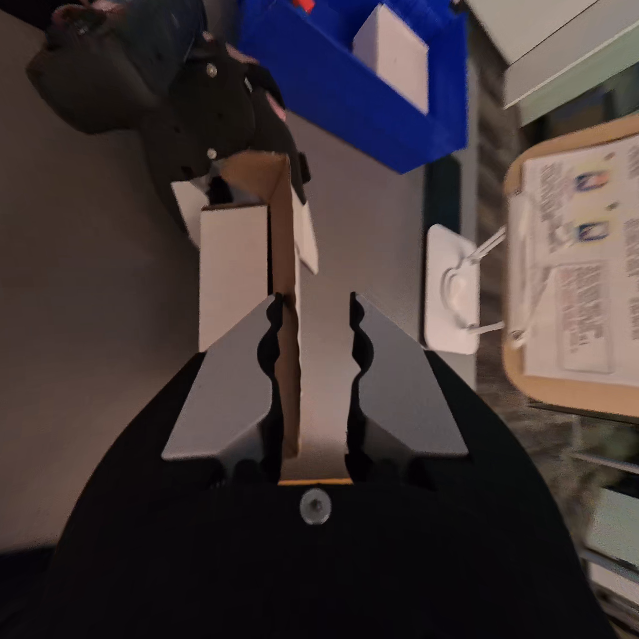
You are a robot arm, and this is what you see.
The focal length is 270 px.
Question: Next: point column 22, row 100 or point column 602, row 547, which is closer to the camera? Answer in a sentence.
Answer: When point column 22, row 100 and point column 602, row 547 are compared by distance to the camera, the closer is point column 22, row 100.

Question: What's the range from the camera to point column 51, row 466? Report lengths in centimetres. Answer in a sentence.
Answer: Measured from the camera, point column 51, row 466 is 19.9 cm away.

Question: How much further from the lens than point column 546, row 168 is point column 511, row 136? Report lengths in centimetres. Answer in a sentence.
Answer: In this image, point column 511, row 136 is behind point column 546, row 168 by roughly 225.2 cm.

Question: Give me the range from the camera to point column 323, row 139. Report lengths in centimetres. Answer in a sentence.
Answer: The range from the camera to point column 323, row 139 is 35.9 cm.

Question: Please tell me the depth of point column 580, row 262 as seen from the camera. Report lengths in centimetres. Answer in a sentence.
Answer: From the viewpoint of this photo, point column 580, row 262 is 31.3 cm away.

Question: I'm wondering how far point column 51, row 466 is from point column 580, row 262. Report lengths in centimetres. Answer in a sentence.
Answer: The estimated distance from point column 51, row 466 to point column 580, row 262 is 54.6 cm.

